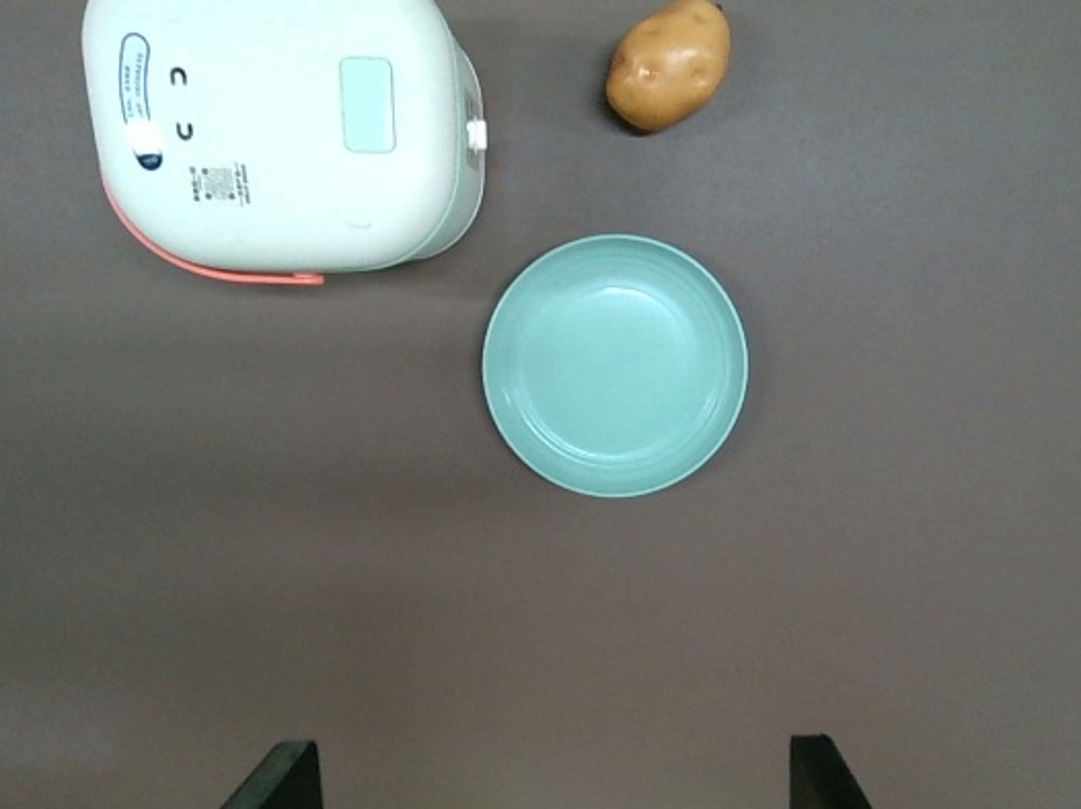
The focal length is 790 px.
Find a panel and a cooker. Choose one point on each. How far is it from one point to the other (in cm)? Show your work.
Panel: pixel (366, 101), depth ~ 39.3 cm
Cooker: pixel (266, 128), depth ~ 39.5 cm
Difference in the image plane ~ 5.3 cm
Depth difference = 39.5 - 39.3 = 0.2 cm
Distance = sqrt(difference in the image plane**2 + depth difference**2) = sqrt(5.3**2 + 0.2**2) = 5.3 cm
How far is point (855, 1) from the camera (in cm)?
54.8
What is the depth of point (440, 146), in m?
0.410
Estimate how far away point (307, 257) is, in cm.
42.7
